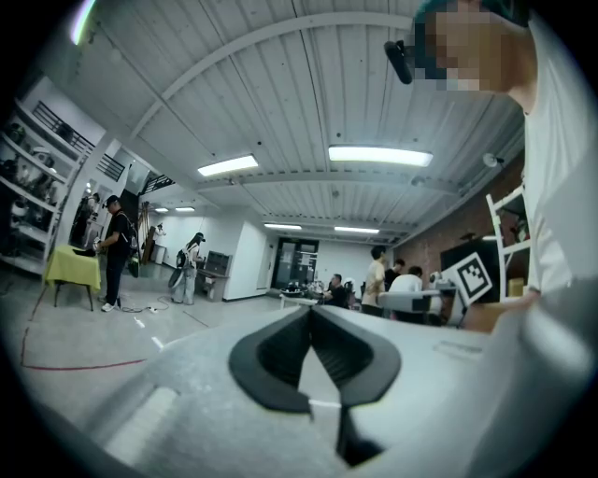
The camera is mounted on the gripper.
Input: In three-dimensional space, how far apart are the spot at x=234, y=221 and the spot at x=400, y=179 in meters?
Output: 4.61 m
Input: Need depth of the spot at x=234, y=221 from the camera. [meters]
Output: 4.32 m
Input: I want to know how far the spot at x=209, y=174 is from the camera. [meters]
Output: 2.20 m
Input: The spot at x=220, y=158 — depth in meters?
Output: 2.35 m
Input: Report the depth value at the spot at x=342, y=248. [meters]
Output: 5.56 m
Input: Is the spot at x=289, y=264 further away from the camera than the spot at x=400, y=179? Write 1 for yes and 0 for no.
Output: 1
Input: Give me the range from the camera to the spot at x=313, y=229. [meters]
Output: 5.27 m
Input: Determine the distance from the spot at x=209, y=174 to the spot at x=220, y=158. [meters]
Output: 0.45 m
